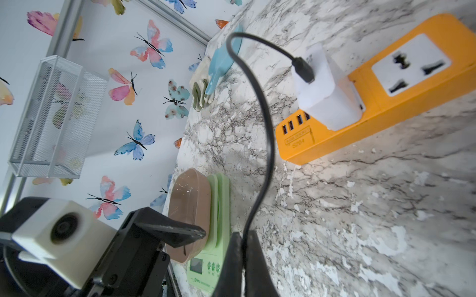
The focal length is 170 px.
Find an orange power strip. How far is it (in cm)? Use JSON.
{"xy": [306, 140], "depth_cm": 17.7}
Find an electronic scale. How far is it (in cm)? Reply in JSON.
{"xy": [204, 266], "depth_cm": 29.0}
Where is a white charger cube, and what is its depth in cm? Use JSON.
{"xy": [329, 99], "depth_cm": 11.8}
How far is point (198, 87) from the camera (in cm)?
50.1
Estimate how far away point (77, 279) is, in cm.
13.3
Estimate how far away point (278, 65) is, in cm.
28.9
